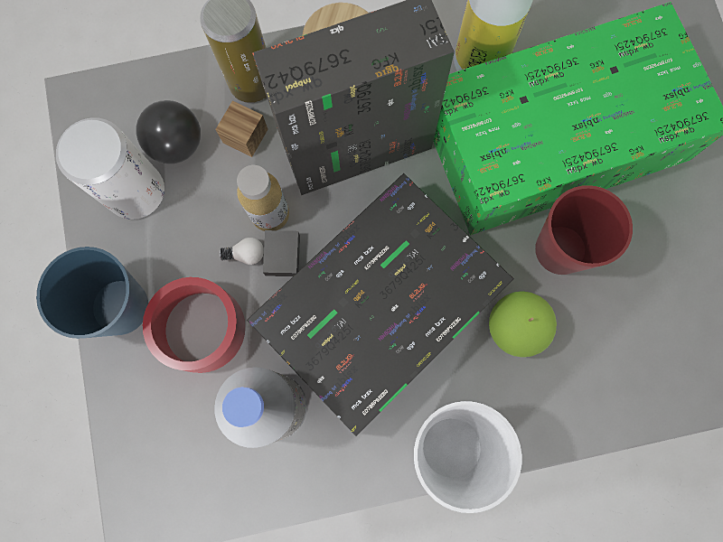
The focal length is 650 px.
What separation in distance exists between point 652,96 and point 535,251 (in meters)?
0.19

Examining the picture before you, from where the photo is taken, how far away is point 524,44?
752 mm

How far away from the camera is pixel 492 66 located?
650 millimetres

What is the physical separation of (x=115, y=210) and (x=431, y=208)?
0.33 m

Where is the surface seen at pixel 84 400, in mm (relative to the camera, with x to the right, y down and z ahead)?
(-667, 312, 1578)

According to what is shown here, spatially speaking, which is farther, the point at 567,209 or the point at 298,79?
the point at 567,209

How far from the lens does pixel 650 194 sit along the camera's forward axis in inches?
28.10

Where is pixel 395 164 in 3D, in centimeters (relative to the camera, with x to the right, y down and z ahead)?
(3.8, -11.8, 72.5)

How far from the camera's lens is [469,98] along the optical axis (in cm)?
64.4

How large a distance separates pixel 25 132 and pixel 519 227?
1495 millimetres

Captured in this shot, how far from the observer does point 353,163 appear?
0.68 m

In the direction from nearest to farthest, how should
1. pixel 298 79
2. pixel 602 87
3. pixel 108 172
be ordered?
pixel 298 79 → pixel 108 172 → pixel 602 87

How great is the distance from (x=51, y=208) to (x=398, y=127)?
52.43 inches

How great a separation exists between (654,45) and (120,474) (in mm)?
687

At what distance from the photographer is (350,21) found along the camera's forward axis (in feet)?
1.75

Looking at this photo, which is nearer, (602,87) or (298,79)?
(298,79)

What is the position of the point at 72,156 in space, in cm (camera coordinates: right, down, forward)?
(-26.5, -10.5, 60.2)

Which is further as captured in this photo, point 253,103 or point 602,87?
point 253,103

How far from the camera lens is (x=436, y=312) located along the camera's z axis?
62.4cm

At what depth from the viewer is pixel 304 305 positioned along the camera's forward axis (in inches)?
24.68

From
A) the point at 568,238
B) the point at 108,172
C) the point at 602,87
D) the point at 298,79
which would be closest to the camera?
the point at 298,79

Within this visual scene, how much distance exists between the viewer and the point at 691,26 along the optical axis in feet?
2.47

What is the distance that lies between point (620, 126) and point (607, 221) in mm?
92
